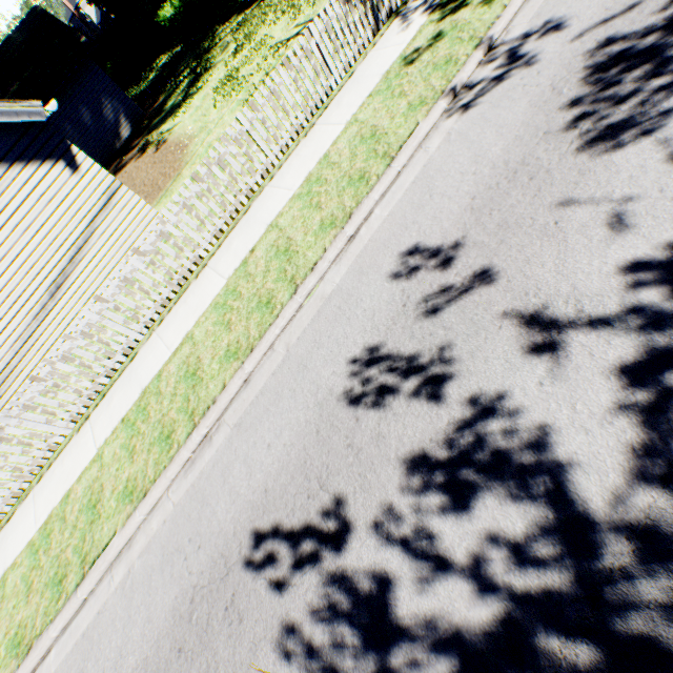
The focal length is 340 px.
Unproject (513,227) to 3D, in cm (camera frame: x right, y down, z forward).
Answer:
(208, -128, 396)

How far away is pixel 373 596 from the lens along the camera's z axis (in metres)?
3.03

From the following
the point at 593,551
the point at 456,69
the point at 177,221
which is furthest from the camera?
the point at 177,221

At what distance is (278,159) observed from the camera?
805cm

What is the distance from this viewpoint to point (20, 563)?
235 inches

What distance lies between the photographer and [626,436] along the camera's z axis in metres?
2.63

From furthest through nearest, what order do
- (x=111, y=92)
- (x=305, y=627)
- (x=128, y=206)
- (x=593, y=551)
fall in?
(x=111, y=92)
(x=128, y=206)
(x=305, y=627)
(x=593, y=551)

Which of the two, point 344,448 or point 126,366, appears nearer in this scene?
point 344,448

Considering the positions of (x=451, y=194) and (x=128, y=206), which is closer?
(x=451, y=194)

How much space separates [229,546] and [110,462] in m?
3.27

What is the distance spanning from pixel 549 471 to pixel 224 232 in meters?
7.52

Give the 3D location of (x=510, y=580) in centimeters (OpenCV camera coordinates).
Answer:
(135, 189, 261)

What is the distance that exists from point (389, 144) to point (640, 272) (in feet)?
14.0

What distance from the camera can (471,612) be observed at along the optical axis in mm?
2643

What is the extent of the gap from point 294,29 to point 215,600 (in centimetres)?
1619

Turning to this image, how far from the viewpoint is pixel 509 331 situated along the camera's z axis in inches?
136

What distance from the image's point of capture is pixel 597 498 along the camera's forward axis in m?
2.55

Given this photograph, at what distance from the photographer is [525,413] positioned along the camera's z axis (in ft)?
10.0

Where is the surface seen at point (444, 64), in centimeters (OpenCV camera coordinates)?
(193, -486, 601)

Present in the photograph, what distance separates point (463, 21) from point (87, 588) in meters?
11.4

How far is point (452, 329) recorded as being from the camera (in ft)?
12.4

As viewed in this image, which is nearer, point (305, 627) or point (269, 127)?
point (305, 627)

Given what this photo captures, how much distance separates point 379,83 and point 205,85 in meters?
12.6
